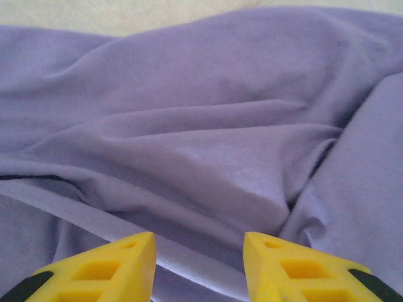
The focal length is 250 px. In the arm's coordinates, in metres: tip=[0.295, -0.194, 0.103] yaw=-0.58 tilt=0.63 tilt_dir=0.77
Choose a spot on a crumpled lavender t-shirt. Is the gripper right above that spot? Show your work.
Crumpled lavender t-shirt: at (208, 144)
Where the gripper would land: (182, 223)
Offset right in the image ≈ 0.016 m
Offset up in the image ≈ 0.051 m
Image right, in the arm's axes = (cos(yaw), sin(yaw)) = (cos(-0.58), sin(-0.58)) = (0.836, -0.548)
Image up, in the arm's axes = (-sin(yaw), cos(yaw)) = (0.548, 0.836)
Move = offset right * image right + offset up * image up = 0.016 * (0.836, -0.548) + 0.051 * (0.548, 0.836) = (0.041, 0.034) m
Target = tip + move = (0.295, -0.194) + (0.041, 0.034) = (0.336, -0.160) m
Distance to move = sqrt(0.041^2 + 0.034^2) = 0.053 m
Lined up (within 0.02 m)? 0.053 >= 0.02, so no
